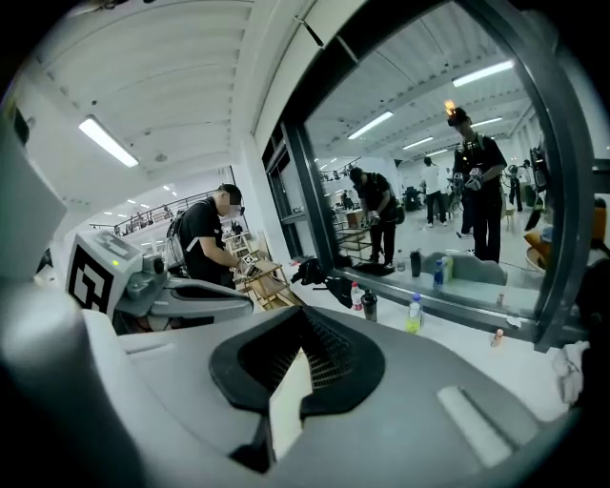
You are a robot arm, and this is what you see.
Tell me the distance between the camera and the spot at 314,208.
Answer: 1.38 metres
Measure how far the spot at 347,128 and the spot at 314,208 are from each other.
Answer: 3.02 metres
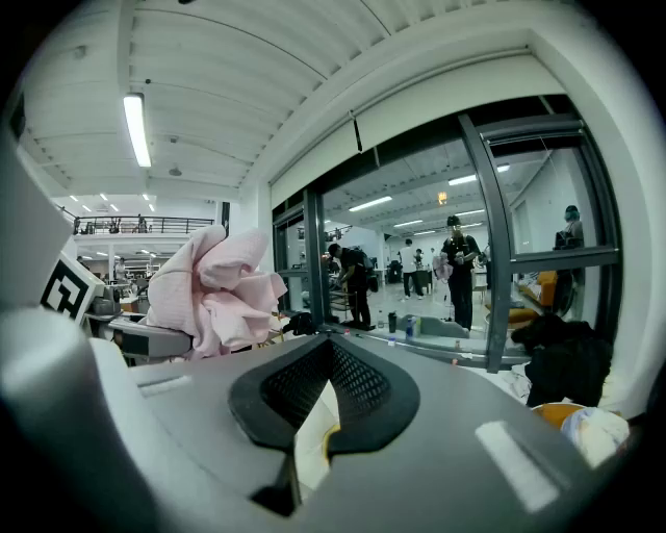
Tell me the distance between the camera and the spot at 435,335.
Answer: 1.28 metres
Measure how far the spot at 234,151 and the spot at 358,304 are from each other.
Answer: 3.02 metres
